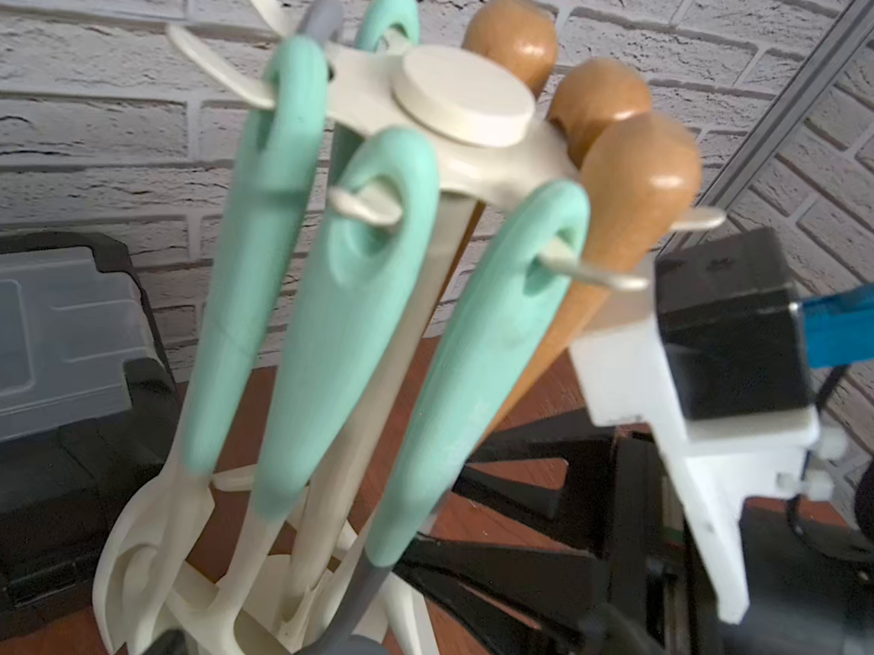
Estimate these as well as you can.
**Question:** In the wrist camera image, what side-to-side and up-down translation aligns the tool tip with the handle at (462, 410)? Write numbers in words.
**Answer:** Right: one centimetre / up: three centimetres

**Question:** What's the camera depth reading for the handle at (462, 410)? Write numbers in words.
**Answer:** Ten centimetres

